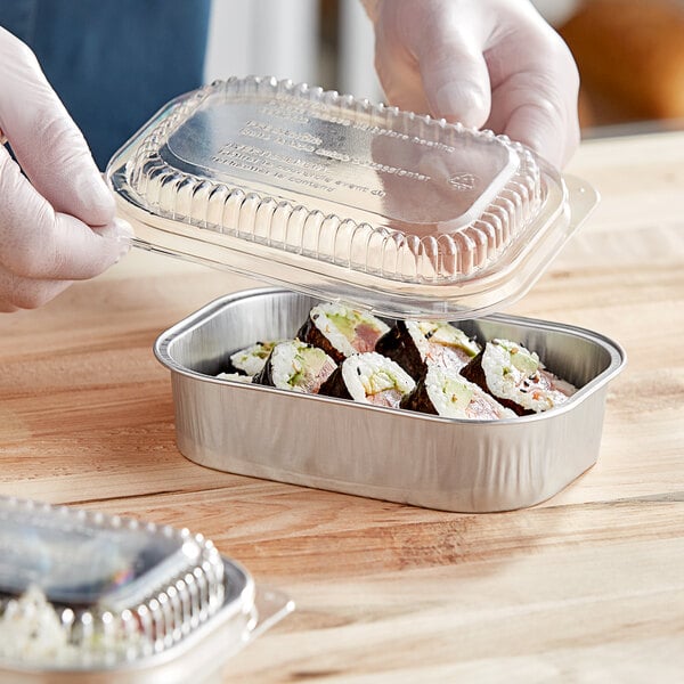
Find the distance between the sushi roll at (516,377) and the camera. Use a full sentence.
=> The camera is separated from the sushi roll at (516,377) by 66.9 centimeters.
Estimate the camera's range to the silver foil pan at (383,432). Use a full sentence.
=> In this image, the depth of the silver foil pan at (383,432) is roughly 63.7 centimeters.
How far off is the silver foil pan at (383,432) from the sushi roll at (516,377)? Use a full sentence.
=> From the sushi roll at (516,377) to the silver foil pan at (383,432) it is 6.1 centimeters.
